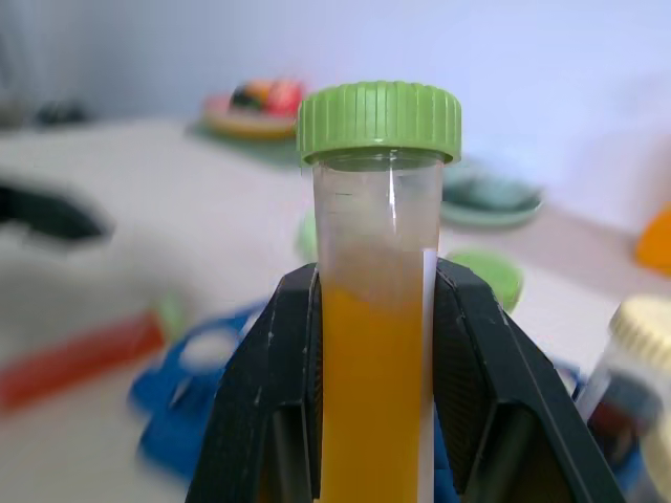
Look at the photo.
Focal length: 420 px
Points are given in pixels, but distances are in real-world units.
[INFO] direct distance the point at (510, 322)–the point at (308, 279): 4 centimetres
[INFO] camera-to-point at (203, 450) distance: 5 centimetres
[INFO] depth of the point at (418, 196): 8 centimetres
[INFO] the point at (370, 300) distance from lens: 8 centimetres
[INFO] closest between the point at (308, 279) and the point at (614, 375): The point at (308, 279)
